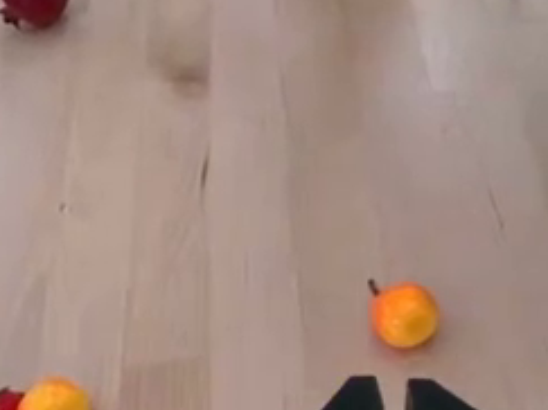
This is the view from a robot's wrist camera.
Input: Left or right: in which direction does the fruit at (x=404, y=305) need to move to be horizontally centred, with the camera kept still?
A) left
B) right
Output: A
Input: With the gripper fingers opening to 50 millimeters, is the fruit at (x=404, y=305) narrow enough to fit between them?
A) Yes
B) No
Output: A
